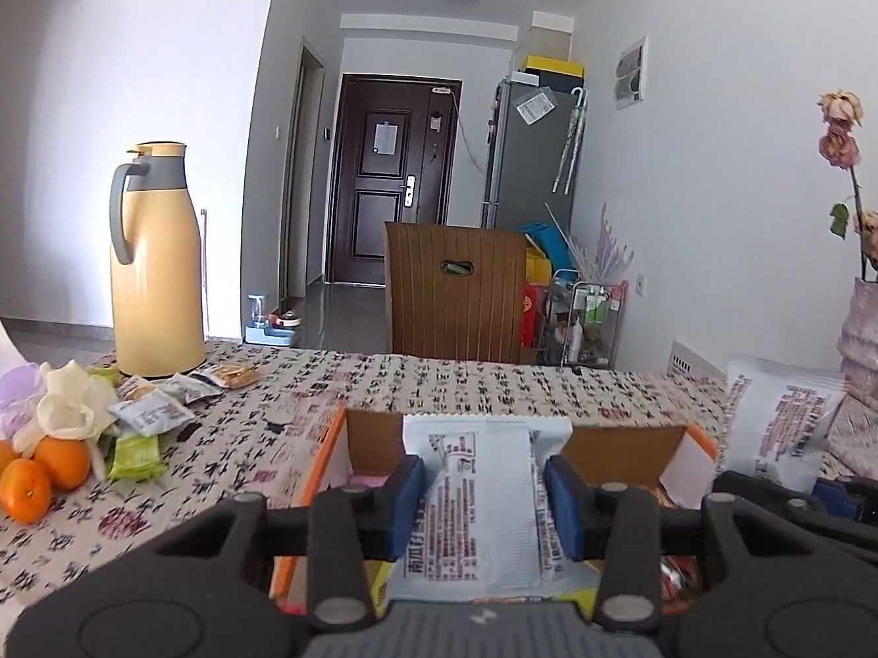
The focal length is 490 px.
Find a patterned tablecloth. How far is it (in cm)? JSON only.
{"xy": [458, 376], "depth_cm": 71.0}
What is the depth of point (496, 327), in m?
1.356
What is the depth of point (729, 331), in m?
1.389
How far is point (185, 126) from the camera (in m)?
2.252
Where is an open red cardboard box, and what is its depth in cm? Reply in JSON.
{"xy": [622, 442], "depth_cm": 44.6}
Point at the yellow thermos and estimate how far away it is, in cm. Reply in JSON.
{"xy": [155, 264], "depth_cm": 52.5}
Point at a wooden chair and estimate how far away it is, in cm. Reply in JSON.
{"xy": [455, 291], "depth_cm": 129.2}
